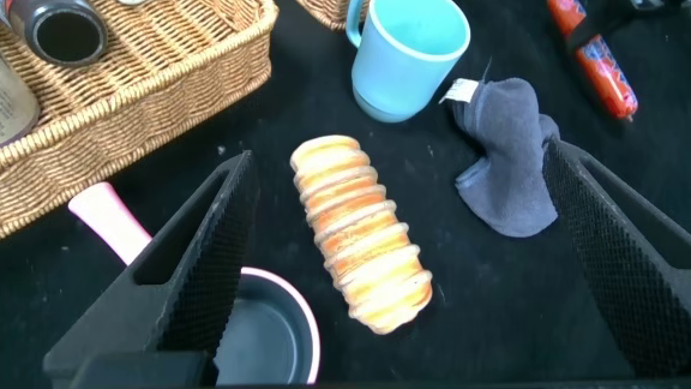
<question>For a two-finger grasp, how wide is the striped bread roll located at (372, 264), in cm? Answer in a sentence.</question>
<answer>The estimated width of the striped bread roll located at (372, 264) is 5.6 cm.</answer>
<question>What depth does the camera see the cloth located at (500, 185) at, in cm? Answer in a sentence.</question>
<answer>From where the picture was taken, the cloth located at (500, 185) is about 32.7 cm away.</answer>
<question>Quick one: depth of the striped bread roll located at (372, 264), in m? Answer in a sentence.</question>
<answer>The z-distance from the camera to the striped bread roll located at (372, 264) is 0.251 m.</answer>
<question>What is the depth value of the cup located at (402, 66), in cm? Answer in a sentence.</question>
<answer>Measured from the camera, the cup located at (402, 66) is 28.5 cm away.</answer>
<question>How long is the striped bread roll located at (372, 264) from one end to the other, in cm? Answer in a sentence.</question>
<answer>End to end, the striped bread roll located at (372, 264) spans about 14.1 cm.</answer>
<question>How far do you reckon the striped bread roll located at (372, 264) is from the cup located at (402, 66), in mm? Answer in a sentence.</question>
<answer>Between the striped bread roll located at (372, 264) and the cup located at (402, 66), the distance is 143 mm.</answer>
